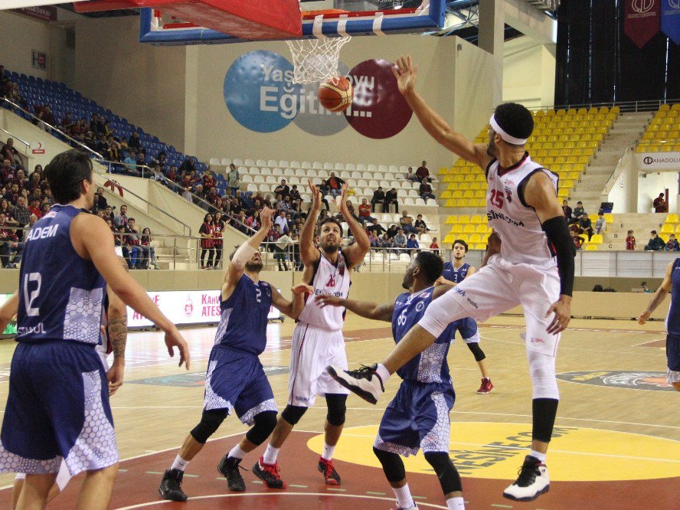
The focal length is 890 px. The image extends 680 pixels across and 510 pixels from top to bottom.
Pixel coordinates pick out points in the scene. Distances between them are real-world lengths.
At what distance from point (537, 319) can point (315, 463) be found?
2981 millimetres

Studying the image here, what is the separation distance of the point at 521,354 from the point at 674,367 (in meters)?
8.06

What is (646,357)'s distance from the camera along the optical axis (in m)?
16.1

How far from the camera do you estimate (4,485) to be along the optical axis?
20.5ft

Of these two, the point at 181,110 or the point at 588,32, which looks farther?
the point at 588,32

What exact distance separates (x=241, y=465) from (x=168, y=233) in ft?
57.0

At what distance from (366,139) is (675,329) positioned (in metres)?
24.6

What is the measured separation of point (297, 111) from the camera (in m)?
31.7

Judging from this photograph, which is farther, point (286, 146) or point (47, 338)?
point (286, 146)

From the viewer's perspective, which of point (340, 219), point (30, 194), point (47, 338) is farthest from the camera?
point (340, 219)

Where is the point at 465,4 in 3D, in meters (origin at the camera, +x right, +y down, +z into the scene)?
(5.28, -10.48, 37.12)

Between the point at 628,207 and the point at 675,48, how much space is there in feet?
31.2

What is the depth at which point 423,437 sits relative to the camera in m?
4.99

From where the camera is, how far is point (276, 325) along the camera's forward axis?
2132 cm

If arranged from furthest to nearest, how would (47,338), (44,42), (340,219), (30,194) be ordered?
(44,42) → (340,219) → (30,194) → (47,338)

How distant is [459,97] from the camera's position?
33.5 meters

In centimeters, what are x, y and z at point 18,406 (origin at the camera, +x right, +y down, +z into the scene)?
(-139, 65, 381)

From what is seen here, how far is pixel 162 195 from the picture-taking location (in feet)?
84.4

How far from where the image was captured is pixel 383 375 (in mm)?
4943

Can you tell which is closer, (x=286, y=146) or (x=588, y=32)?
(x=286, y=146)

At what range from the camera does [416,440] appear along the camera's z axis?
5.13 meters

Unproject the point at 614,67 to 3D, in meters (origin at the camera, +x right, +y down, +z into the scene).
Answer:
(12.07, -8.26, 38.96)

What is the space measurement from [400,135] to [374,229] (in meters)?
7.32
